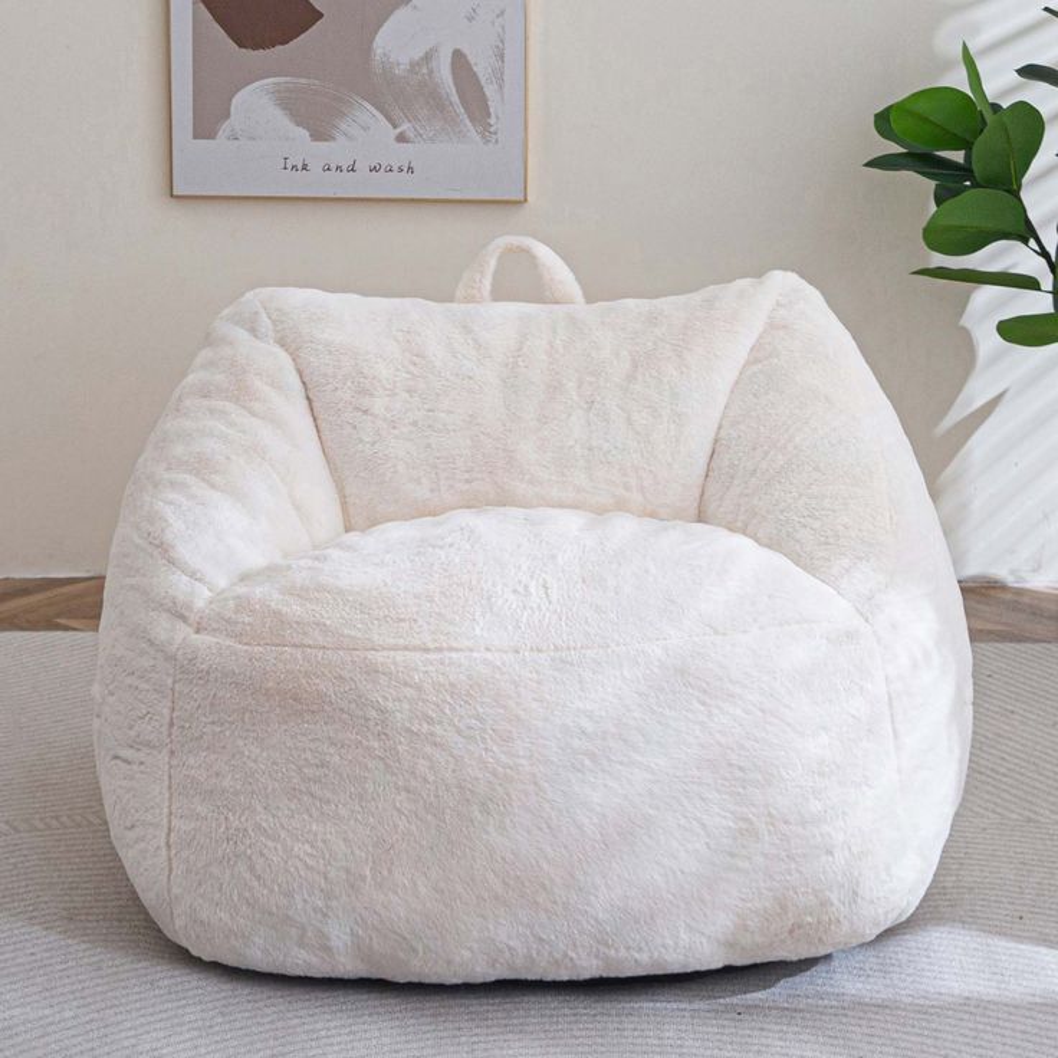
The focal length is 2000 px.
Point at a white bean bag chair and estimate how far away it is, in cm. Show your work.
Pixel: (528, 636)
Opposite edges: (104, 650), (959, 628)
Apparent size = sqrt((959 - 104)**2 + (650 - 628)**2) = 855 px
Real size ~ 83.2 cm
Depth = focal length * real size / apparent size = 2000 * 83.2 / 855 = 194.6 cm
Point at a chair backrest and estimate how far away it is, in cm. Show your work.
Pixel: (519, 394)
Opposite edges: (308, 394), (730, 390)
Apparent size = sqrt((730 - 308)**2 + (394 - 390)**2) = 422 px
Real size ~ 49.0 cm
Depth = focal length * real size / apparent size = 2000 * 49.0 / 422 = 232.2 cm
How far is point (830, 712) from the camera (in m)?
1.92
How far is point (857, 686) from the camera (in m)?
1.94
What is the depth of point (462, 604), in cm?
192.6
